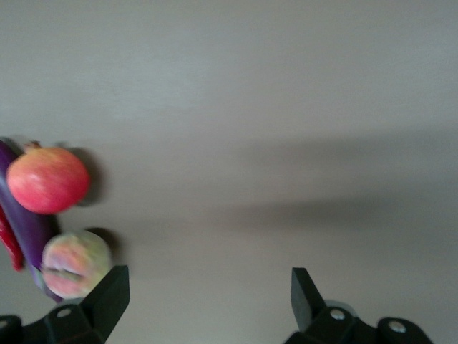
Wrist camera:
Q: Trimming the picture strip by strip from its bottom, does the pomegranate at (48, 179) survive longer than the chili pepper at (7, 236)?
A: yes
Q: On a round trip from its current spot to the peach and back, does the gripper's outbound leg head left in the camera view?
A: yes
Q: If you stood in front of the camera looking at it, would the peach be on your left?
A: no
